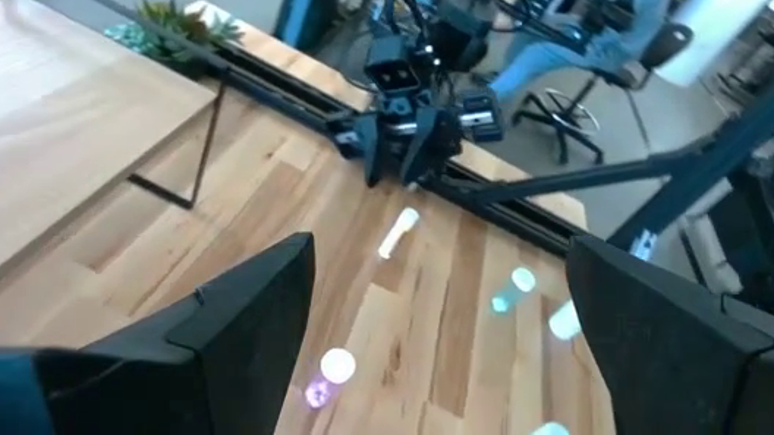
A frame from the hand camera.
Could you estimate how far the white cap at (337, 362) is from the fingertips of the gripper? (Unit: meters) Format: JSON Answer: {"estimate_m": 0.302}
